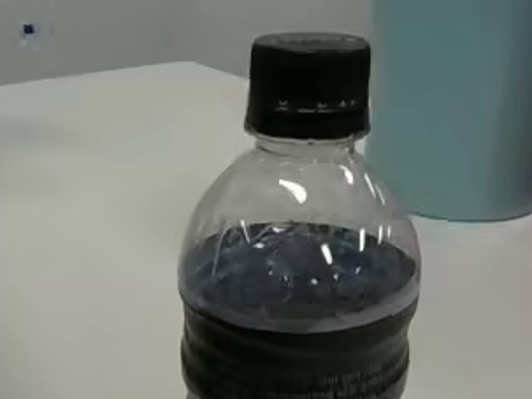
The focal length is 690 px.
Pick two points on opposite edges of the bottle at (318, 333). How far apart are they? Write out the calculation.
Actual size ≈ 6.2 cm
Edges: (183, 333), (408, 333)
Size in pixels = 408 - 183 = 225 px
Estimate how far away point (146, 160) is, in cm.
66.5
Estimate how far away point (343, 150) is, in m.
0.175
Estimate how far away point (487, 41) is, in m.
0.464
